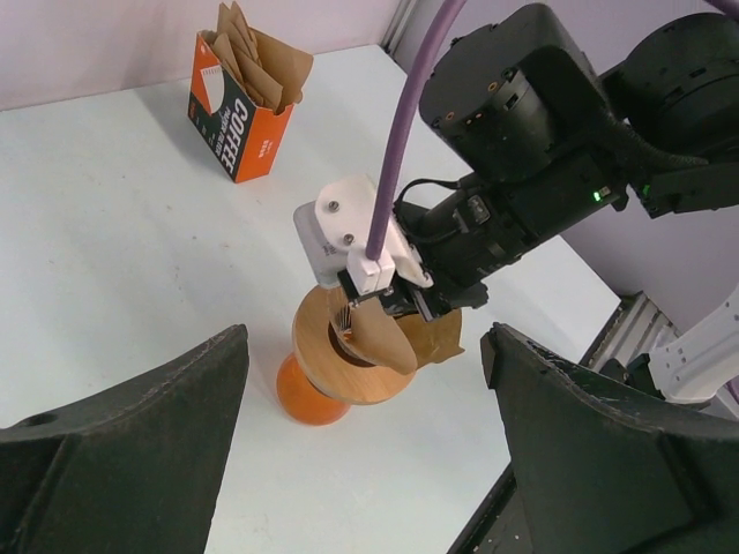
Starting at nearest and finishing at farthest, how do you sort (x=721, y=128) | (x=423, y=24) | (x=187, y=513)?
(x=187, y=513), (x=721, y=128), (x=423, y=24)

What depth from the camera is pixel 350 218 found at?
8.79 inches

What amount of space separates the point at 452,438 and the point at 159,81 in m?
0.64

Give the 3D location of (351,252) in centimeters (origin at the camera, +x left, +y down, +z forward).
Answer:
(1.0, -1.3, 21.5)

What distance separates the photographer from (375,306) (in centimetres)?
34.4

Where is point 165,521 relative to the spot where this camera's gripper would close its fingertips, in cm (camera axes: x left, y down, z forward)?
(4.0, 3.1, -6.0)

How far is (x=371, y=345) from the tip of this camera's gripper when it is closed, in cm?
20.1

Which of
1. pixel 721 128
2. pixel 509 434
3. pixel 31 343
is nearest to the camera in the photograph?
pixel 509 434

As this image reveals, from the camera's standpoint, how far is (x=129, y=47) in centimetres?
58.1

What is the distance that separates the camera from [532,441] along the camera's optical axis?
0.11 m

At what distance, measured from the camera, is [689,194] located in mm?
212

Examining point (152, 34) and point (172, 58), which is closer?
point (152, 34)

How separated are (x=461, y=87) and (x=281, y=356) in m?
0.38

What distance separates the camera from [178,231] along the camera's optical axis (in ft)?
1.76

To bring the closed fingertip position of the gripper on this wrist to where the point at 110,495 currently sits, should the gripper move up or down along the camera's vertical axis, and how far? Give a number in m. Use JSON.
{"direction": "down", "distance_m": 0.017}

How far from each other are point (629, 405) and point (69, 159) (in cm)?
62.2

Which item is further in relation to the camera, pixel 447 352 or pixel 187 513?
pixel 447 352

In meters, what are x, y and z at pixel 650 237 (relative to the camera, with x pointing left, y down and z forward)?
(-0.501, -0.078, 0.809)

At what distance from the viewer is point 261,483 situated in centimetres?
43.9

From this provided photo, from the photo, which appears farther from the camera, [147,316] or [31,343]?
[147,316]

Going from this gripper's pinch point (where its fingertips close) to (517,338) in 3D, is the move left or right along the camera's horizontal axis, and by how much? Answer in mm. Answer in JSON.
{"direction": "right", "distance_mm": 42}

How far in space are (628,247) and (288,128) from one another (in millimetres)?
653

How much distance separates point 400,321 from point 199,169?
1.270 feet

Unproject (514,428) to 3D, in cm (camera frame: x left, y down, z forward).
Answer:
(-3.9, 4.1, 12.4)

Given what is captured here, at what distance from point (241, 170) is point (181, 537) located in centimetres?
54.4

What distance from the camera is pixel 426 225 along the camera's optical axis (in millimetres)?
284

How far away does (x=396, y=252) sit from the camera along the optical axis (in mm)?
235
